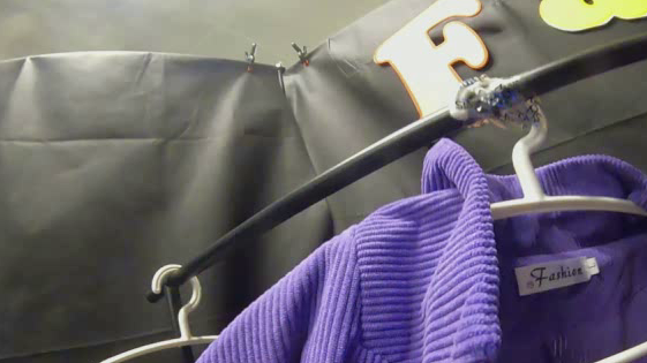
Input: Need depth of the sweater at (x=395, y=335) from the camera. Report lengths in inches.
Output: ~4.1 inches
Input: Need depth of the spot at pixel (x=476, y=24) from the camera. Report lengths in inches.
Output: ~23.1 inches
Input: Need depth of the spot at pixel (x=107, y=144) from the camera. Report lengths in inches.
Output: ~22.7 inches
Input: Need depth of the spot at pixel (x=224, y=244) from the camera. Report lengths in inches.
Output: ~12.3 inches
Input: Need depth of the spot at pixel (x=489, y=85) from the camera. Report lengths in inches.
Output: ~7.3 inches
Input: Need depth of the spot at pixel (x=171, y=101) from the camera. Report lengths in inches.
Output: ~27.9 inches
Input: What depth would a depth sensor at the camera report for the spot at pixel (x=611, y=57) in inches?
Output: ~5.8 inches
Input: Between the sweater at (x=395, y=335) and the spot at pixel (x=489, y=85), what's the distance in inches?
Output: ~6.3 inches
